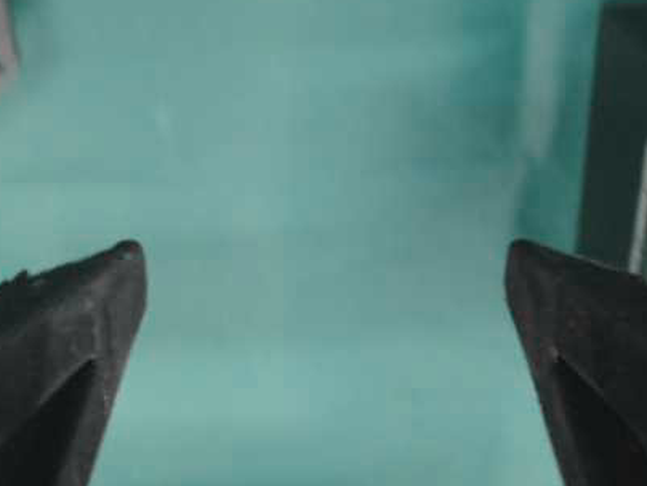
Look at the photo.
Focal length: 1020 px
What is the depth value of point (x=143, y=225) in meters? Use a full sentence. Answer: From where the picture was taken, point (x=143, y=225) is about 0.385m away.
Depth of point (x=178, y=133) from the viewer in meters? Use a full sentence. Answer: The distance from the camera to point (x=178, y=133) is 0.367m.
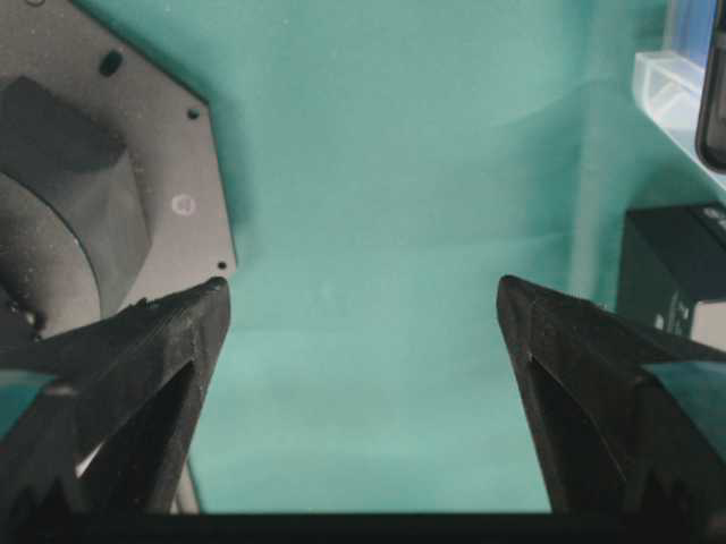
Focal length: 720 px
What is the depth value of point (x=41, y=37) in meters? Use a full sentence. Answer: From where the picture was taken, point (x=41, y=37) is about 0.314m away.
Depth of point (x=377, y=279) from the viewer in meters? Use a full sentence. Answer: The distance from the camera to point (x=377, y=279) is 0.389m.
